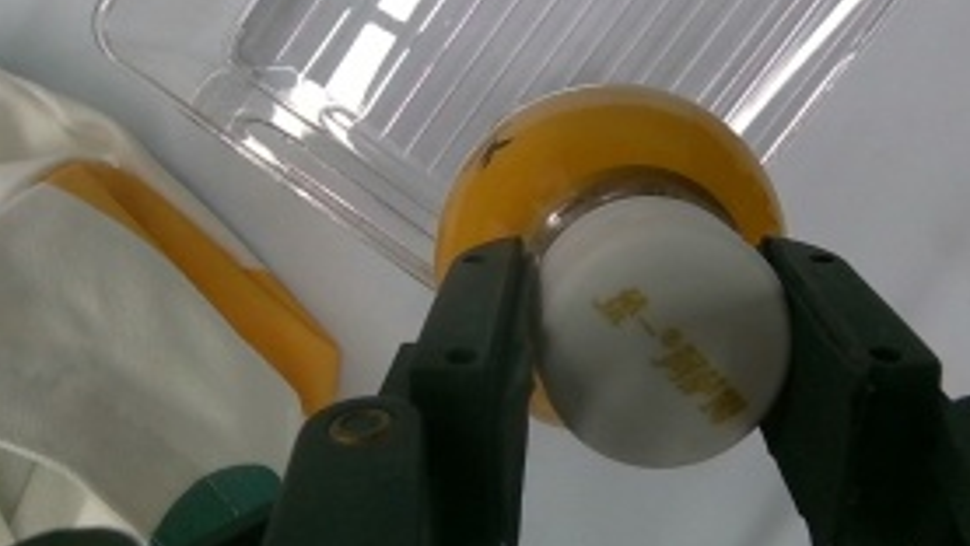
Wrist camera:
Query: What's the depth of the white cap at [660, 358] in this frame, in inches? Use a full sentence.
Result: The z-distance from the camera to the white cap at [660, 358] is 3.5 inches.
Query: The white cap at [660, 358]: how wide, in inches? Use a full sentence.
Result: Measured across, the white cap at [660, 358] comes to 1.2 inches.
